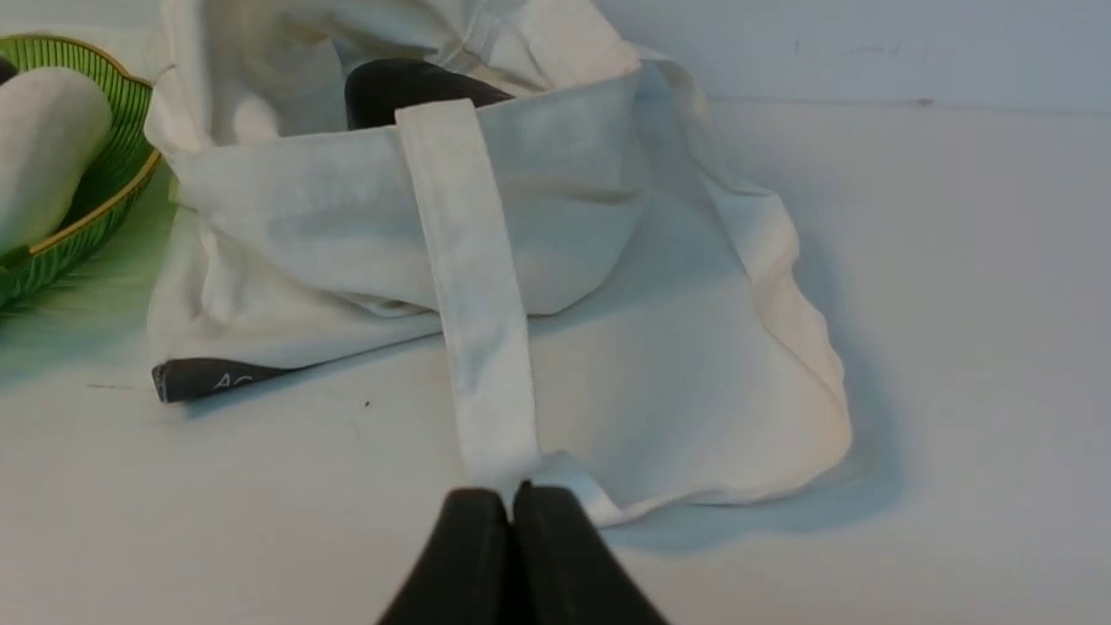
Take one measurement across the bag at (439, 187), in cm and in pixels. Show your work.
Real size: about 24.4 cm
Endpoints: (151, 106), (797, 289)
Apparent size = sqrt((797 - 151)^2 + (289 - 106)^2) = 671 px
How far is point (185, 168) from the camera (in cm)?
36.0
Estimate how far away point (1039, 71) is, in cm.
54.0
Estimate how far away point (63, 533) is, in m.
0.312
